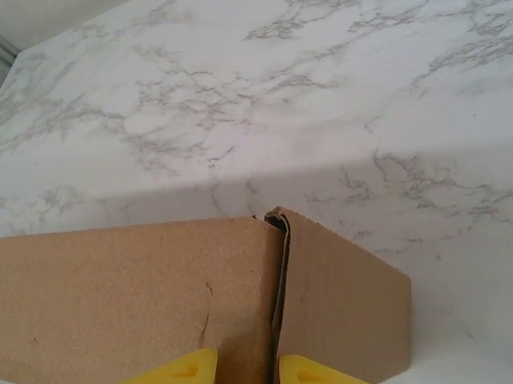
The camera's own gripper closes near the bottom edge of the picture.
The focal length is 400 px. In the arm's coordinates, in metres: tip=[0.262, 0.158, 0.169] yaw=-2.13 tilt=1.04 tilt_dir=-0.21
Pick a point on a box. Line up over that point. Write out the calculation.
Box: pixel (68, 313)
Spot straight below the gripper: (248, 374)
Offset right in the picture ≈ -0.060 m
Offset up in the picture ≈ 0.021 m
Picture right, in the arm's axes = (cos(yaw), sin(yaw)) = (cos(-2.13), sin(-2.13)) = (-0.531, -0.848)
Picture up, in the arm's axes = (-sin(yaw), cos(yaw)) = (0.848, -0.531)
Move = offset right · picture right + offset up · picture up = -0.060 · (-0.531, -0.848) + 0.021 · (0.848, -0.531) = (0.050, 0.040) m
New position = tip + move = (0.262, 0.158) + (0.050, 0.040) = (0.312, 0.198) m
Length of the move = √(0.050² + 0.040²) = 0.064 m
Lined up before the move (within 0.02 m)? 0.064 ≥ 0.02, so no
